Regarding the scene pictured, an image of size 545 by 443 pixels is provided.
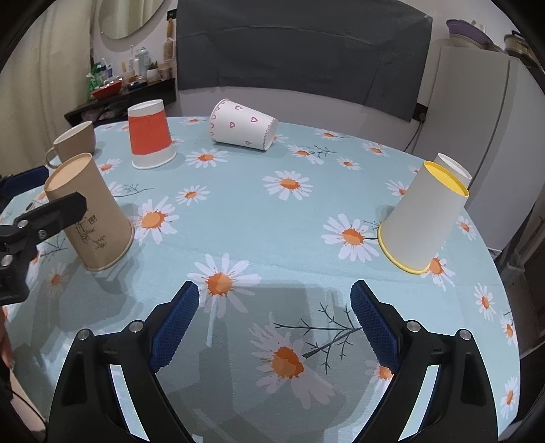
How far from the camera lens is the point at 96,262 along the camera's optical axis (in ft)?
0.445

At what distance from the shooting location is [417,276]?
6.57 inches

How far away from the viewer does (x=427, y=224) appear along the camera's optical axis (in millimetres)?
143

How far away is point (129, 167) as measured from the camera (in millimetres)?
261

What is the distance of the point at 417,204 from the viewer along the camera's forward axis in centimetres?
14.8

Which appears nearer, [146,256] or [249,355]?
[249,355]

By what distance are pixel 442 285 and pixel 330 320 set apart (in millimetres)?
139

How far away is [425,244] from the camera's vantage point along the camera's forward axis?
151 millimetres

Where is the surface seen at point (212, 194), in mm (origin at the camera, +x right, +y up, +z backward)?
(-66, 37, -226)

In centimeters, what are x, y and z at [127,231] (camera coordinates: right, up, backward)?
(-13.5, -0.5, -16.3)

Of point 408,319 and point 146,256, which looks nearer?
point 408,319

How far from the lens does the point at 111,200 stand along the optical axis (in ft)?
0.460

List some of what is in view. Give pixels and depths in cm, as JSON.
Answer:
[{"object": "yellow-rimmed cup", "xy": [422, 218], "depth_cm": 14.5}]

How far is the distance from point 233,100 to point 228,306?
978 mm

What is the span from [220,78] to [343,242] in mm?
962

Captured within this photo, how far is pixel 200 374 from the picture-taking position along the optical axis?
102 millimetres

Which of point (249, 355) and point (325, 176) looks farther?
point (325, 176)

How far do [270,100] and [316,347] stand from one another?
3.155ft
